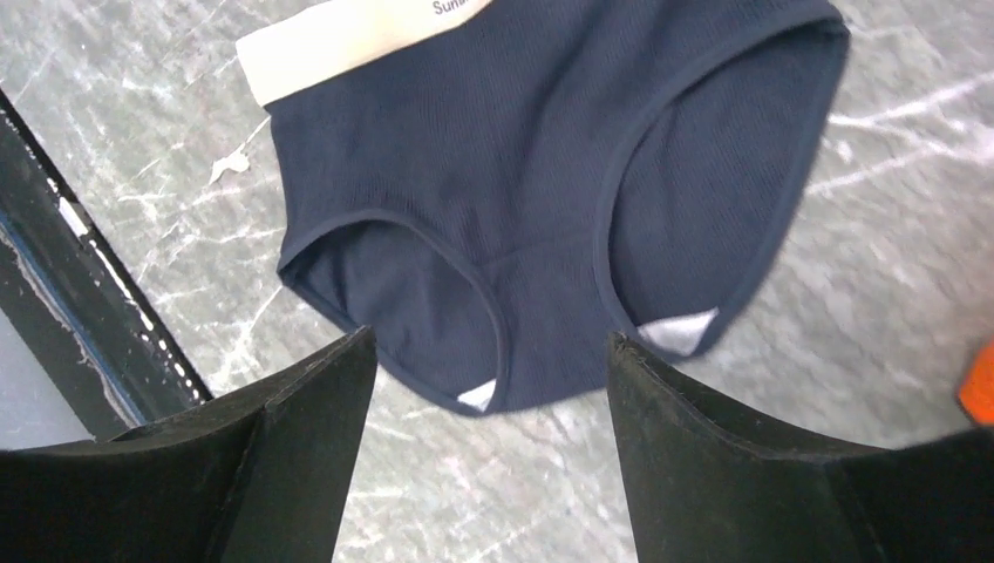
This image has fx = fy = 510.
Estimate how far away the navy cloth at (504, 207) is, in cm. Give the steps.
True span ≈ 26.5 cm
Edges: (286, 207), (795, 207)
Apparent span = 795 - 286 = 509 px
Distance = focal length · true span / apparent span = 510 · 26.5 / 509 = 26.6 cm
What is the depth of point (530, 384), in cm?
27.8
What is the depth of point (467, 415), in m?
0.29
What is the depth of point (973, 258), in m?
0.21
